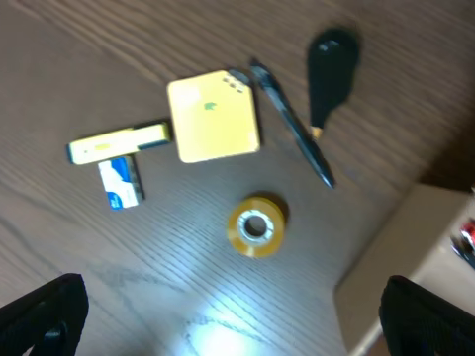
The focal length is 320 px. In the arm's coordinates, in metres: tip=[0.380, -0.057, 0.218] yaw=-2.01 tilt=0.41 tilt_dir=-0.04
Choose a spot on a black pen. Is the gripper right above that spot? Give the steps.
Black pen: pixel (269, 84)
Spot straight below the gripper: (268, 194)
Gap right in the picture ≈ 0.000 m
Gap up in the picture ≈ 0.105 m
Picture right, in the arm's axes = (cos(yaw), sin(yaw)) = (cos(-2.01), sin(-2.01)) = (-0.425, -0.905)
Picture up, in the arm's axes = (-sin(yaw), cos(yaw)) = (0.905, -0.425)
Move = gap right × picture right + gap up × picture up = 0.000 × (-0.425, -0.905) + 0.105 × (0.905, -0.425) = (0.095, -0.045) m
New position = tip + move = (0.380, -0.057) + (0.095, -0.045) = (0.475, -0.102) m
Length of the move = √(0.095² + (-0.045)²) = 0.105 m
Lined up (within 0.02 m)? 0.105 ≥ 0.02, so no
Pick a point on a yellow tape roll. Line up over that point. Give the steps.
Yellow tape roll: pixel (255, 245)
Spot straight below the gripper: (268, 194)
Gap right in the picture ≈ -0.010 m
Gap up in the picture ≈ -0.048 m
Picture right, in the arm's axes = (cos(yaw), sin(yaw)) = (cos(-2.01), sin(-2.01)) = (-0.425, -0.905)
Picture up, in the arm's axes = (-sin(yaw), cos(yaw)) = (0.905, -0.425)
Move = gap right × picture right + gap up × picture up = -0.010 × (-0.425, -0.905) + (-0.048) × (0.905, -0.425) = (-0.039, 0.029) m
New position = tip + move = (0.380, -0.057) + (-0.039, 0.029) = (0.341, -0.028) m
Length of the move = √((-0.039)² + 0.029²) = 0.049 m
Already lined up (within 0.02 m)? 0.049 ≥ 0.02, so no
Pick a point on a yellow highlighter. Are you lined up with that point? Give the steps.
Yellow highlighter: pixel (111, 144)
Spot straight below the gripper: (268, 194)
Gap right in the picture ≈ -0.161 m
Gap up in the picture ≈ 0.048 m
Picture right, in the arm's axes = (cos(yaw), sin(yaw)) = (cos(-2.01), sin(-2.01)) = (-0.425, -0.905)
Picture up, in the arm's axes = (-sin(yaw), cos(yaw)) = (0.905, -0.425)
Move = gap right × picture right + gap up × picture up = -0.161 × (-0.425, -0.905) + 0.048 × (0.905, -0.425) = (0.112, 0.125) m
New position = tip + move = (0.380, -0.057) + (0.112, 0.125) = (0.492, 0.068) m
Length of the move = √(0.112² + 0.125²) = 0.168 m
Lined up (within 0.02 m)? 0.168 ≥ 0.02, so no
